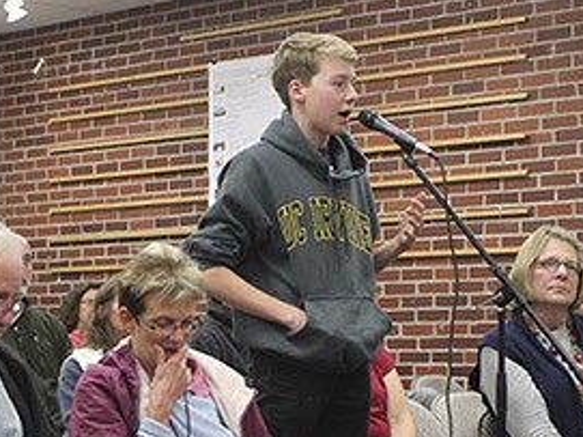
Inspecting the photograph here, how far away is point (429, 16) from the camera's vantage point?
27.5ft

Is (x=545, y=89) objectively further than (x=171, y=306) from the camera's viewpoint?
Yes

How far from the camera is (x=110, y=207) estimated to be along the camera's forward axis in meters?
9.69

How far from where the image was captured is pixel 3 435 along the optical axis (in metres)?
3.04

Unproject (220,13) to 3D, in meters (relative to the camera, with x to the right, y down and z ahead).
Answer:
(-0.39, -1.11, 9.23)

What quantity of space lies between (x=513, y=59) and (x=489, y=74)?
160 mm

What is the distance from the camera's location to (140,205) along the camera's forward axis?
9526 mm

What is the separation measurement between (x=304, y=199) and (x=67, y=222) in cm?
587

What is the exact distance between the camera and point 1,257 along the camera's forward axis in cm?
302

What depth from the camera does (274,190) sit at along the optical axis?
421cm

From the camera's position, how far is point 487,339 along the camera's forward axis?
4803 mm

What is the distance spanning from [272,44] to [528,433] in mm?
4505

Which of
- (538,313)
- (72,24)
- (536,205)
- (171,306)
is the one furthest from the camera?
(72,24)

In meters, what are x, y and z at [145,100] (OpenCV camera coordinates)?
(-0.82, -0.67, 9.54)

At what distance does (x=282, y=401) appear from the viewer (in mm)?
4100

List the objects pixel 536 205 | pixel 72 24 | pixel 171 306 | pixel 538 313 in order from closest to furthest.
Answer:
pixel 171 306 < pixel 538 313 < pixel 536 205 < pixel 72 24

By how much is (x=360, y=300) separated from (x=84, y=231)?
5.75 m

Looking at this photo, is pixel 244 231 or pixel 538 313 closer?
pixel 244 231

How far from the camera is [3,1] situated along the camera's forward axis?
933 cm

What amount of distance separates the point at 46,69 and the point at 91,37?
1.42 feet

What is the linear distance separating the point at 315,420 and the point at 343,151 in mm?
724

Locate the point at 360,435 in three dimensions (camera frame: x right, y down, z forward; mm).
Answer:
(172, 541, 4214)

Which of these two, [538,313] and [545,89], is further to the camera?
[545,89]
